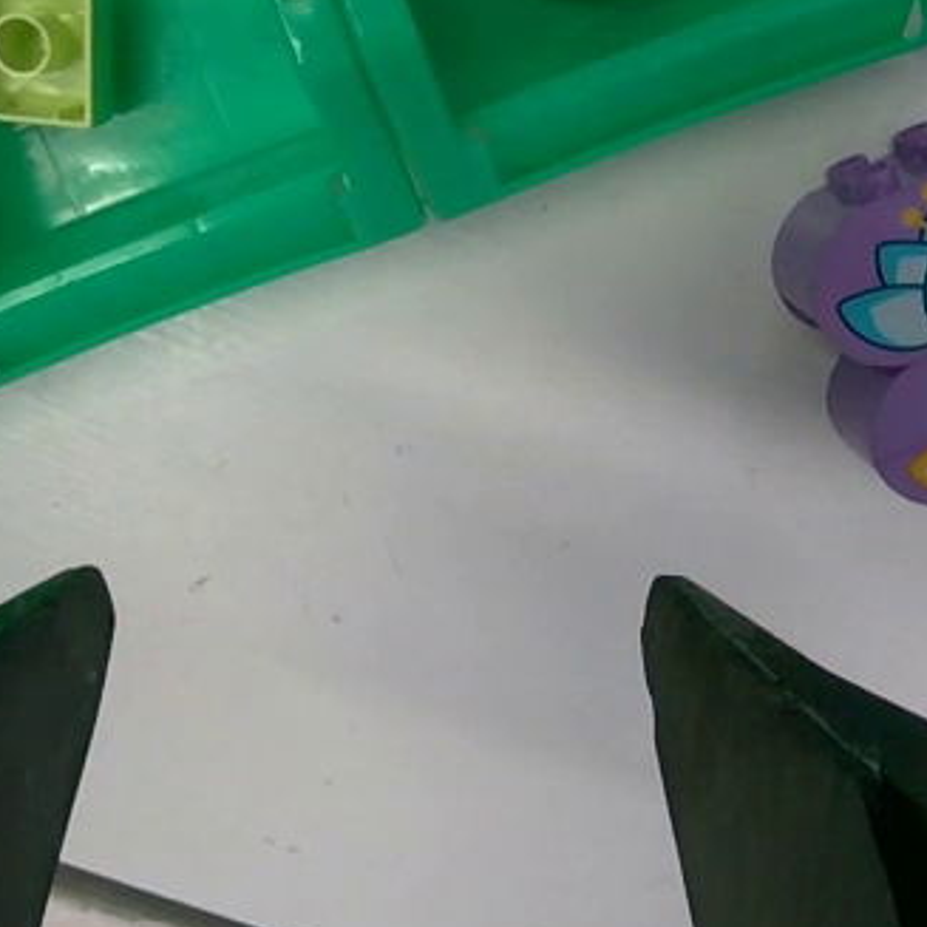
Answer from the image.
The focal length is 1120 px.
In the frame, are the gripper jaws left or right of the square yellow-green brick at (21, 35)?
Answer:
Right
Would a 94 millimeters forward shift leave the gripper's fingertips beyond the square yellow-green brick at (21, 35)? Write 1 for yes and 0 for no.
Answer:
0
